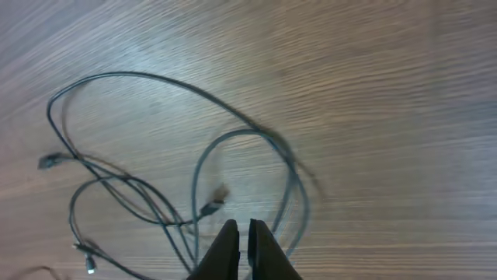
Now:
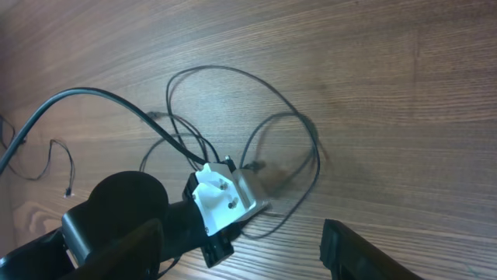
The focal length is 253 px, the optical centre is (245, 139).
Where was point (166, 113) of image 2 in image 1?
[69, 155]
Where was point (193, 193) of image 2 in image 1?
out of view
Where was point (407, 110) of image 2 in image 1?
[427, 87]
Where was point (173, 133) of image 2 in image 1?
[91, 178]
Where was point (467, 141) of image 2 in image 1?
out of view
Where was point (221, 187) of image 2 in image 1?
out of view
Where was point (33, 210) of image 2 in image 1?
out of view
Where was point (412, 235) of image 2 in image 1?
[450, 251]
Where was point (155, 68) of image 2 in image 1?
[21, 91]
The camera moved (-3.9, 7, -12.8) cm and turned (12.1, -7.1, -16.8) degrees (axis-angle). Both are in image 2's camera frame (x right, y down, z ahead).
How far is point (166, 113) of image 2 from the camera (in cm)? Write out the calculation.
In image 1: (69, 155)
Lens distortion: small
Corrected for the turn = (69, 155) rotated by (-12.1, 7.1, 16.8) degrees = (105, 161)
Parallax in x = 105 - 166 = -61 px
Pixels from centre = 105 - 245 = -140 px
Depth = (focal length × move right - pixels from centre × move ahead) / parallax = (253 × (-3.9) - (-140) × (-12.8)) / (-61) = (-986.7 - 1792) / (-61) = -2778.7 / (-61) = 45.6 cm
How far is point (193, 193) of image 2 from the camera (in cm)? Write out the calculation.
In image 1: out of view, so can't triangulate
Depth ≈ 28.6 cm
